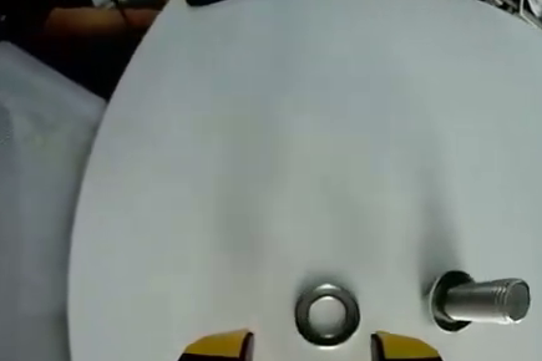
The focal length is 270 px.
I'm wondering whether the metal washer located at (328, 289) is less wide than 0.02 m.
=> no
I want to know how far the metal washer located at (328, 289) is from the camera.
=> 14.2 cm
